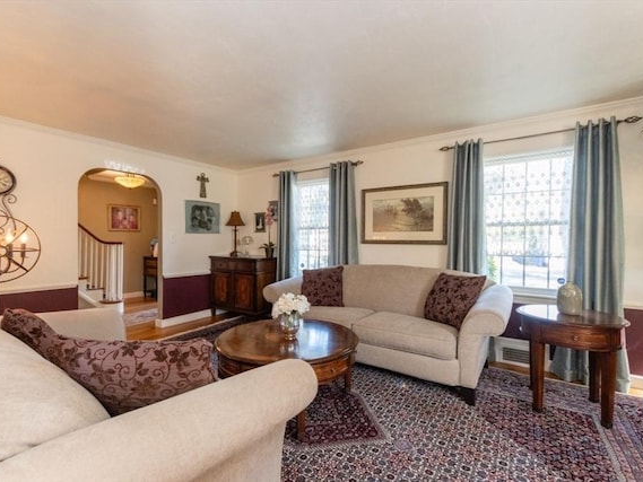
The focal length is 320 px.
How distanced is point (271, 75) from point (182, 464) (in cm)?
226

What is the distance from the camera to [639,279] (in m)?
2.81

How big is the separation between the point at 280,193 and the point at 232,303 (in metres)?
1.78

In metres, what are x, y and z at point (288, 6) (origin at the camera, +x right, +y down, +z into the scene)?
(-0.17, -1.16, 1.60)

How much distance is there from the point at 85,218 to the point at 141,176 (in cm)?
293

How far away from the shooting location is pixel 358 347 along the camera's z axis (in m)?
2.98

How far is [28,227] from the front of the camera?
10.3 feet

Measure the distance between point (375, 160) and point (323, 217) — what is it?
1071 millimetres

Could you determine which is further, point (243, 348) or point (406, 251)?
point (406, 251)

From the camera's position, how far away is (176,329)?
4.35 m

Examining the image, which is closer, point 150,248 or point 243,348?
point 243,348

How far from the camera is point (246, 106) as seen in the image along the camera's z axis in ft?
9.13

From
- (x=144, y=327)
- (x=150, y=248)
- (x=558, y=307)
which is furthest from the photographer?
(x=150, y=248)

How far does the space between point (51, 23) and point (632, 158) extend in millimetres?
4257

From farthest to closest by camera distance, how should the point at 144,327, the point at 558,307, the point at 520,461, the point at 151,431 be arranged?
the point at 144,327, the point at 558,307, the point at 520,461, the point at 151,431

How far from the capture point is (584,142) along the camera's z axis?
9.53 ft

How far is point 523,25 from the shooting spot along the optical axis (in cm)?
179

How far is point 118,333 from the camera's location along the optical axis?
2.09 m

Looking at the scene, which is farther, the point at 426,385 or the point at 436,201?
the point at 436,201

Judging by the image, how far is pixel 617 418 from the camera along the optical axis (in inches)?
90.1

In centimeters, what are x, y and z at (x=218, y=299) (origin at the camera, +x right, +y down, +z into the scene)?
(-158, 90, 489)

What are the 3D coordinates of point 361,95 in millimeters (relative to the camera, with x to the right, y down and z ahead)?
(314, -1173, 2611)

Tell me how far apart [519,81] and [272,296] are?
2991mm
